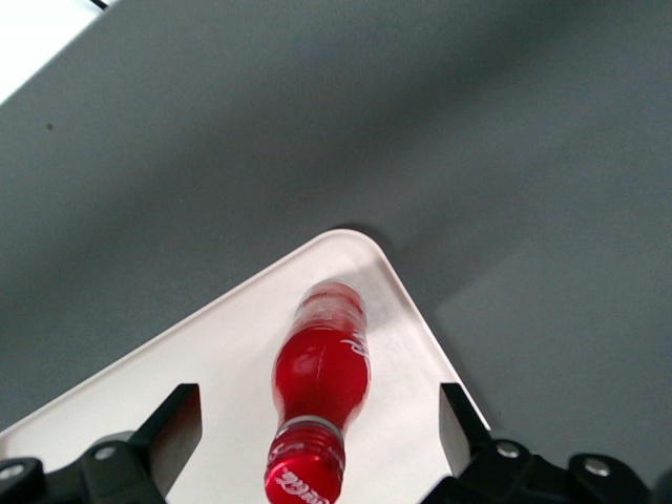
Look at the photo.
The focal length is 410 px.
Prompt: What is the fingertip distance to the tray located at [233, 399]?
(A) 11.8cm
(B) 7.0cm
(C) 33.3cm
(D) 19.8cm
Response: (D) 19.8cm

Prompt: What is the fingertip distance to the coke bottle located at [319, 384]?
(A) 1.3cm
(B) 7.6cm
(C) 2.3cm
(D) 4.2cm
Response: (C) 2.3cm

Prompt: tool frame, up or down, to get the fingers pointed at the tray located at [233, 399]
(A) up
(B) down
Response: (B) down

